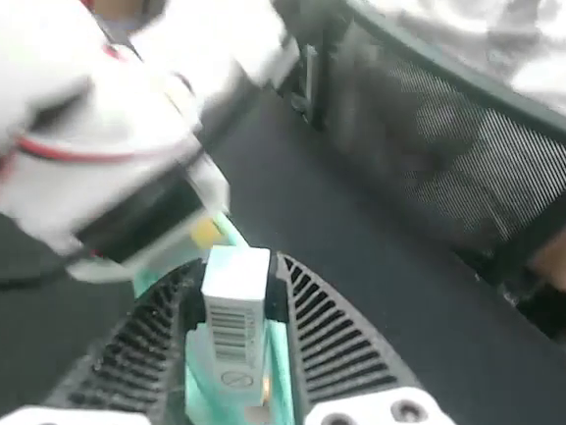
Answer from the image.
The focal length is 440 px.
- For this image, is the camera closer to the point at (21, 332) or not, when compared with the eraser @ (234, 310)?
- nope
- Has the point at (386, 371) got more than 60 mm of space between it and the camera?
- yep
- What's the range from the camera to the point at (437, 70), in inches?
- Somewhere near 18.4 in.
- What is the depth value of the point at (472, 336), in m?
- The depth is 0.394 m.
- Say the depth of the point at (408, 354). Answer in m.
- Roughly 0.352 m from the viewpoint.
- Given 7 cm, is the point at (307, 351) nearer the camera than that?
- nope
